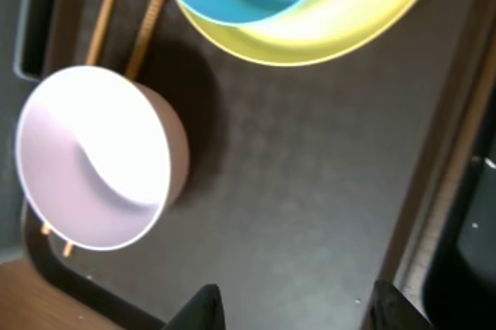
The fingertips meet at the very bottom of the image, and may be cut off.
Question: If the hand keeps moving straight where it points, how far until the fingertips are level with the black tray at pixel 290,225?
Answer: About 18.0 cm

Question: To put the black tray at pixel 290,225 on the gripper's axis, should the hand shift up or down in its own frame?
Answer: Down

